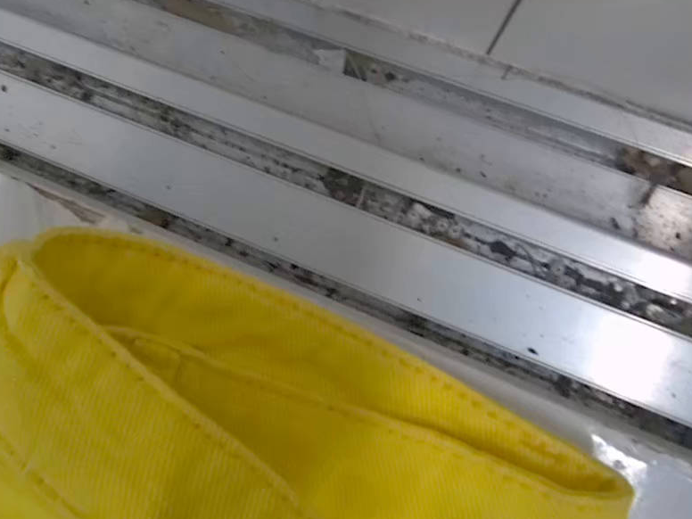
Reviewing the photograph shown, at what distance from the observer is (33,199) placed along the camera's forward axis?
0.171 metres

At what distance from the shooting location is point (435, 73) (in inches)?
7.76

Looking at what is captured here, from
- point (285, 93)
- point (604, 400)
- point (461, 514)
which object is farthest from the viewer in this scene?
point (285, 93)

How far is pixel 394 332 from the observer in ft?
0.568

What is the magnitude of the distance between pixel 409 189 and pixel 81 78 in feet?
0.373

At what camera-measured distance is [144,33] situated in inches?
8.00

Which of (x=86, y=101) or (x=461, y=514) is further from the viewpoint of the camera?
(x=86, y=101)

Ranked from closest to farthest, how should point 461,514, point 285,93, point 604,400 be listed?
point 461,514
point 604,400
point 285,93

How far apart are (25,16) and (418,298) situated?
15.9cm

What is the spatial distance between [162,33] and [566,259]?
0.150m

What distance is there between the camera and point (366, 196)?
18.2cm

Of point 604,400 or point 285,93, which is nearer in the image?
point 604,400

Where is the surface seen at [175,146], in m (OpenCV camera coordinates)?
(-0.054, -0.033, 0.182)

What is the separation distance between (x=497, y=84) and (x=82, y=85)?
0.448ft

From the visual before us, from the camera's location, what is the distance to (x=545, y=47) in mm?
166

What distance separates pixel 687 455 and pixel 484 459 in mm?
57

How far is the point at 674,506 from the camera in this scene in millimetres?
158

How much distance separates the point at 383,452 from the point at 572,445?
0.148 ft

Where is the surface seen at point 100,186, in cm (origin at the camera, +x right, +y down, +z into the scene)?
(-7.9, -2.2, 18.4)

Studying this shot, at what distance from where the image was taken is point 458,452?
0.474ft

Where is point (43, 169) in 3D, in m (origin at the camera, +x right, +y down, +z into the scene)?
(-0.102, -0.028, 0.190)

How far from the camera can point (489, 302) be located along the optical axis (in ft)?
0.570
